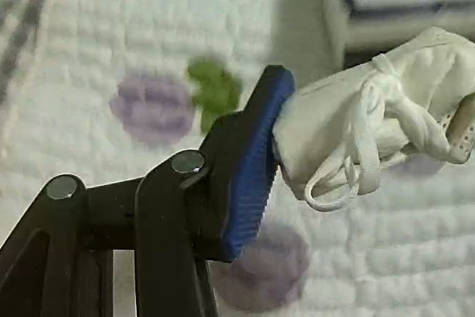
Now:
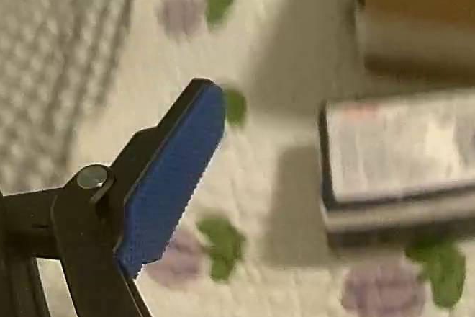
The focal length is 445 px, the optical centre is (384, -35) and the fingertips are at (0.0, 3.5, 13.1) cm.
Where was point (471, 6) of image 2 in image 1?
out of view
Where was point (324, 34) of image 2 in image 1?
out of view
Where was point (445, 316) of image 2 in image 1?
out of view
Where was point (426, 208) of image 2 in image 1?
[456, 19]
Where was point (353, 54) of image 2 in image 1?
out of view
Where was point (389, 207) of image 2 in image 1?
[415, 17]
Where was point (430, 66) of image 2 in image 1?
out of view
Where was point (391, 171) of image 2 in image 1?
out of view
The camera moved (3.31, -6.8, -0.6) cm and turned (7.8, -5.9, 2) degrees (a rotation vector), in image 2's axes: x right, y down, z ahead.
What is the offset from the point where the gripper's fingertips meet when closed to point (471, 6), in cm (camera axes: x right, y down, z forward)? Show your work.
In image 1: out of view, so can't triangulate
Estimated depth ≈ 24.7 cm
Right of the camera = (x − centre x) × depth / focal length = (471 − 384) × 24.7 / 445 = 4.8 cm
Down from the camera = (y − centre y) × depth / focal length = (6 − (-35)) × 24.7 / 445 = 2.3 cm
Offset = (right, down, depth) − fingertips = (4.8, 2.3, 24.7) − (0.0, 3.5, 13.1) = (4.8, -1.2, 11.6) cm
Between the fingers? no
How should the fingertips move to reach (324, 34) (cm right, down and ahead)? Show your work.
In image 1: out of view, so can't triangulate
Estimated depth ≈ 33.5 cm
Right of the camera = (x − centre x) × depth / focal length = (324 − 384) × 33.5 / 445 = -4.5 cm
Down from the camera = (y − centre y) × depth / focal length = (34 − (-35)) × 33.5 / 445 = 5.2 cm
Offset = (right, down, depth) − fingertips = (-4.5, 5.2, 33.5) − (0.0, 3.5, 13.1) = (-4.5, 1.7, 20.4) cm
Between the fingers? no
